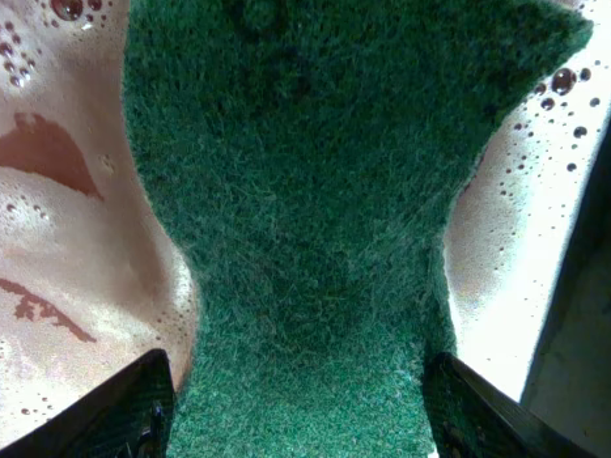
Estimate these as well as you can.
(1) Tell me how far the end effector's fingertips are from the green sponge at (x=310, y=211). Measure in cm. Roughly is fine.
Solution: 4 cm
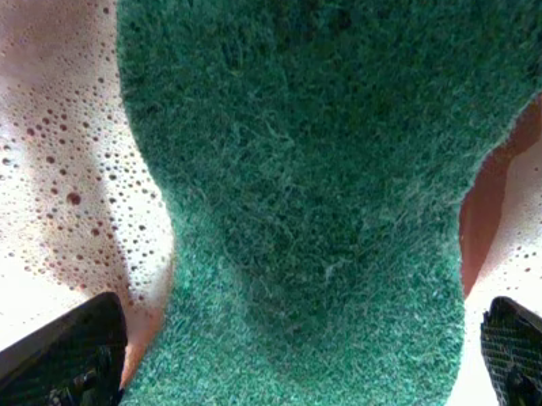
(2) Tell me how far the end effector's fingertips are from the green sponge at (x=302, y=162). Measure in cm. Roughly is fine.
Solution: 4 cm
